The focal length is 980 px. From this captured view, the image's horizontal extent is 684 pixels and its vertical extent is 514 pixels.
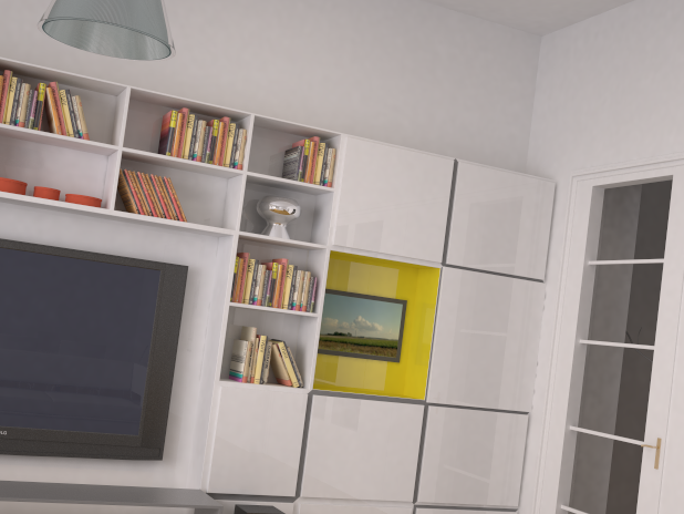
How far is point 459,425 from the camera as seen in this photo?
585cm

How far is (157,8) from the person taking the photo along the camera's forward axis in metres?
3.41

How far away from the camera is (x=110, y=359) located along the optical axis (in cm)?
528

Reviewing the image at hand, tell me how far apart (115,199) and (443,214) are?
188cm

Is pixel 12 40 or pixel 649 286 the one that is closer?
pixel 12 40

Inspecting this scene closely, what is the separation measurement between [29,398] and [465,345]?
2476mm

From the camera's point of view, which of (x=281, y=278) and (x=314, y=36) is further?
(x=314, y=36)

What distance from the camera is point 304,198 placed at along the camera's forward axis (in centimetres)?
582

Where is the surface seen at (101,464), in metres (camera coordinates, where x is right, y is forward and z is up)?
(-1.29, 5.33, -1.12)

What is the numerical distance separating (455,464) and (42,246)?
266 cm

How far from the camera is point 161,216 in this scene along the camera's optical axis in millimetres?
5254

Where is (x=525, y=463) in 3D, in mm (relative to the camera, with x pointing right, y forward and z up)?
(1142, 6032, -1288)

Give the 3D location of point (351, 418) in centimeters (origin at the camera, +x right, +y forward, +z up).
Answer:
(5, 558, -92)

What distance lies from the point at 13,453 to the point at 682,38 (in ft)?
13.7

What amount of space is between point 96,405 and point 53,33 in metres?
2.34

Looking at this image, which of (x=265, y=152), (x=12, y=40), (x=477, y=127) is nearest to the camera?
(x=12, y=40)

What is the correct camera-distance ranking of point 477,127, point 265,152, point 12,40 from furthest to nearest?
point 477,127, point 265,152, point 12,40

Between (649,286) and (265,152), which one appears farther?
(649,286)

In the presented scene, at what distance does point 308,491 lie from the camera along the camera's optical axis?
546cm

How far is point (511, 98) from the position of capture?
651 centimetres

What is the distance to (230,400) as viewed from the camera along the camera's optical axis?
5.31 m

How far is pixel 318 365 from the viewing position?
19.1 ft

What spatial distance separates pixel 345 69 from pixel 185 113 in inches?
46.1
